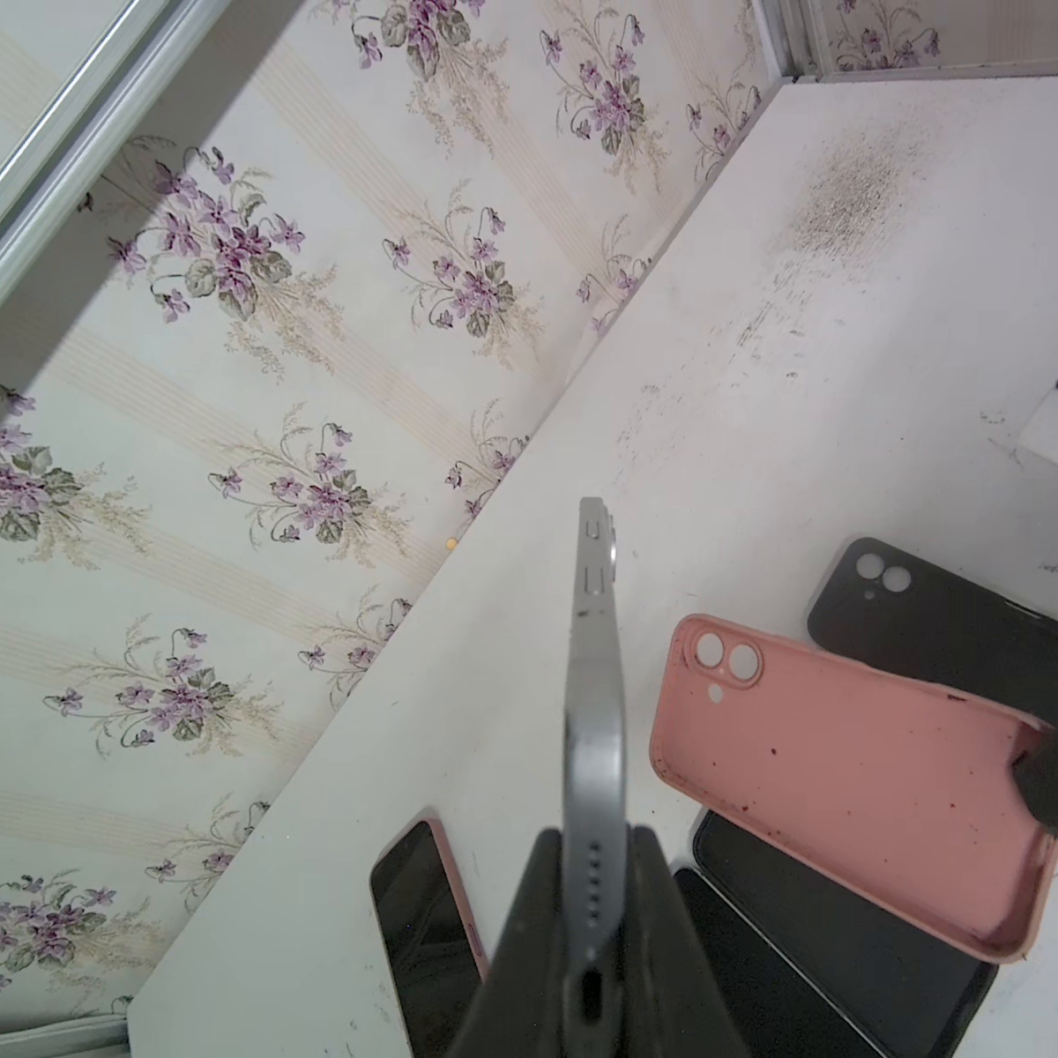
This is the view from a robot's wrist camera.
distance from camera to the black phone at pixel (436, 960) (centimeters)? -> About 42.5 centimeters.
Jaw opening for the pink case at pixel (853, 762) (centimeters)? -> About 7.5 centimeters.
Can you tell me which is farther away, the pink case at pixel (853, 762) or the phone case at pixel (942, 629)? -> The phone case.
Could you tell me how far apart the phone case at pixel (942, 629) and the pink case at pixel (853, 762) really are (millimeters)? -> About 166 millimeters.
